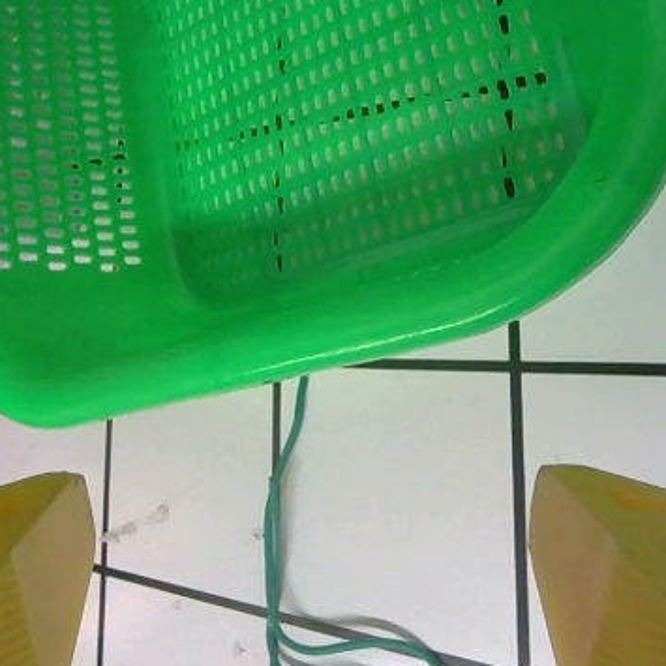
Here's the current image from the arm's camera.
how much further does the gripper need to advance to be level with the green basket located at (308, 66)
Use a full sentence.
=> Measured along the approach axis, the fingertips are short of the green basket located at (308, 66) by 9.6 in.
